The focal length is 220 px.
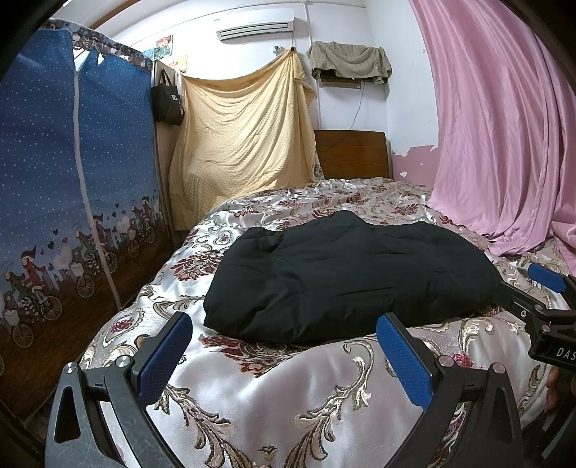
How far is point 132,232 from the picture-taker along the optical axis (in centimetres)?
89.6

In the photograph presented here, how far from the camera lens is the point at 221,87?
4.892 ft

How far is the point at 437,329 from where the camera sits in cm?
19.6

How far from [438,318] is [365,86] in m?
2.256

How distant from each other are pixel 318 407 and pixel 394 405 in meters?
0.064

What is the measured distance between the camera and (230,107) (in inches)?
60.34

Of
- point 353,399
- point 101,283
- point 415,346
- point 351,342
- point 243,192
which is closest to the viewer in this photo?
point 415,346

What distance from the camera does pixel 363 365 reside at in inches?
6.91

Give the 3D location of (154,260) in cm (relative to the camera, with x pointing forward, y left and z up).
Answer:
(110.4, 73.9, -4.9)

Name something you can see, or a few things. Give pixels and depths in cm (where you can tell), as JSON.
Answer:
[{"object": "flowered satin bedspread", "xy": [274, 389], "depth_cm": 15.4}, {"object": "pink curtain", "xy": [504, 144]}, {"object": "black padded garment", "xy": [346, 277], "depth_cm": 28.4}, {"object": "wooden headboard", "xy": [353, 155], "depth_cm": 182.9}, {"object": "blue printed fabric wardrobe", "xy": [65, 187]}, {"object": "yellow sheet", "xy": [245, 140], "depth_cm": 150.2}]

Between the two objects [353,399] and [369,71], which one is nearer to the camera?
[353,399]

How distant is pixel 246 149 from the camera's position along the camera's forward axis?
4.885 ft

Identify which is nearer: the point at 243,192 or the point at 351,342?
the point at 351,342

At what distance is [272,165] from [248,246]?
127.1cm

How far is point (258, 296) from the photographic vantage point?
282 millimetres

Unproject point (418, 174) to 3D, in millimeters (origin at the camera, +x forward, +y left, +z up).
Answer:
(1454, -1064, 613)

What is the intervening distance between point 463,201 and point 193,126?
1841 millimetres

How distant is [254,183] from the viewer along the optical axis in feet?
4.736
